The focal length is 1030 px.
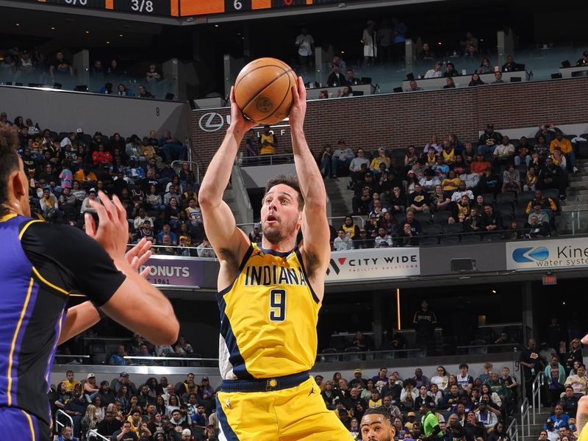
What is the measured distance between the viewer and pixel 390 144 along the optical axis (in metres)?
33.4

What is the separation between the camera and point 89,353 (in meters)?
25.2

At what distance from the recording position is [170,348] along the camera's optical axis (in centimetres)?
2666

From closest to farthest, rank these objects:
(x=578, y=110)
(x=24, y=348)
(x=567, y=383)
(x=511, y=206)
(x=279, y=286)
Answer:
(x=24, y=348)
(x=279, y=286)
(x=567, y=383)
(x=511, y=206)
(x=578, y=110)

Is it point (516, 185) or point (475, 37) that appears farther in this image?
point (475, 37)

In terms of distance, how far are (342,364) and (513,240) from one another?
5304mm

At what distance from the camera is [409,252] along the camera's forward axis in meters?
26.2

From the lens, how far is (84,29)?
35750 millimetres

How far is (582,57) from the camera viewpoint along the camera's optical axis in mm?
32312

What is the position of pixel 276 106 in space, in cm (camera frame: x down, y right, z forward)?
(-78, -12, 696)

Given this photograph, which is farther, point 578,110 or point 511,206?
point 578,110

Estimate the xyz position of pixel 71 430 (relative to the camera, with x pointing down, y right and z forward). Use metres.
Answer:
(3.96, -4.20, 19.39)

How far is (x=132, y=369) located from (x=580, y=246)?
37.1 ft

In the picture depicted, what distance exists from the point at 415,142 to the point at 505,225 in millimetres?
7744

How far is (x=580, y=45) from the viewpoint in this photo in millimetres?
34344

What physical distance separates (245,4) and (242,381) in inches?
1151

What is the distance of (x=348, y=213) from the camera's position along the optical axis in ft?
96.2

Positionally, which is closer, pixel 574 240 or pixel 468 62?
pixel 574 240

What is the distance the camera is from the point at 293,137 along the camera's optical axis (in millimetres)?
6773

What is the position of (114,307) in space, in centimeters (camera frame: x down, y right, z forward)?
(30, -62, 354)

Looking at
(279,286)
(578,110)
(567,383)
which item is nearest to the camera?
(279,286)

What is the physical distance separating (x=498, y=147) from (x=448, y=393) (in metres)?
9.10

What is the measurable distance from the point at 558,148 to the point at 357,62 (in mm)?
8694
